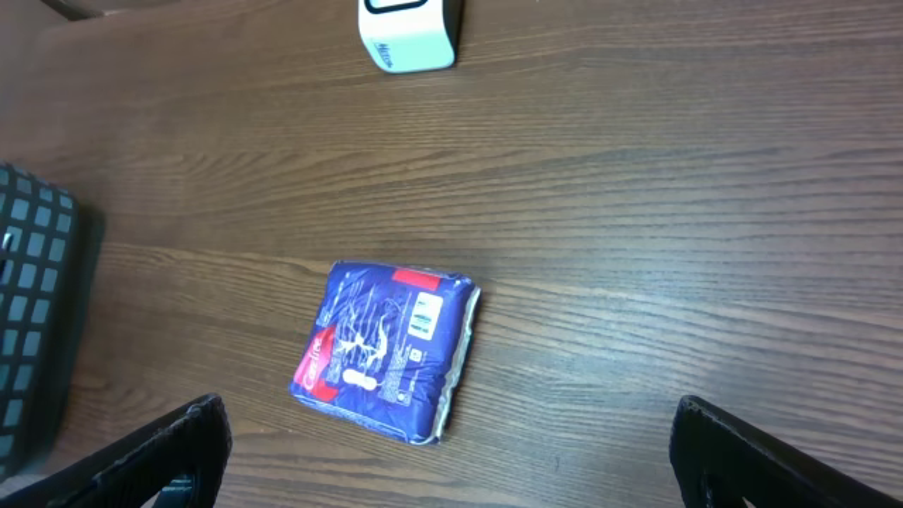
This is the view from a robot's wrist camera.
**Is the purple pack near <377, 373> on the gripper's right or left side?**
left

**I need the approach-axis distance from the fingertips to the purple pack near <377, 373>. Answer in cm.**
20

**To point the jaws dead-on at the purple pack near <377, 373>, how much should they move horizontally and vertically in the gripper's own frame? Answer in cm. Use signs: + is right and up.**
(-5, -15)

